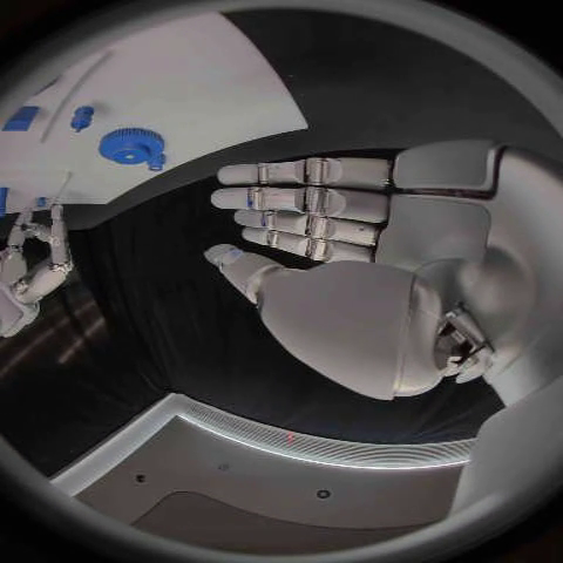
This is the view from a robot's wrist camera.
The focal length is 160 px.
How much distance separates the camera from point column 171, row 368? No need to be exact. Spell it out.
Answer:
One hundred twenty-four centimetres
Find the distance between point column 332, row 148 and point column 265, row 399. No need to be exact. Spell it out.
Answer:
One hundred thirty-one centimetres
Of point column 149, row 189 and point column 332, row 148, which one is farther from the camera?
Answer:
Point column 149, row 189
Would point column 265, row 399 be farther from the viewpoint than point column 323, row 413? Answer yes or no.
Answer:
Yes
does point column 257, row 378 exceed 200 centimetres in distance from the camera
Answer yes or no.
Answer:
No
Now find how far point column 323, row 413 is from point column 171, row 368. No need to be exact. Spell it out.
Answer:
One hundred sixteen centimetres
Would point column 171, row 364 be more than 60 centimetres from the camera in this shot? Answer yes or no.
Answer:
Yes
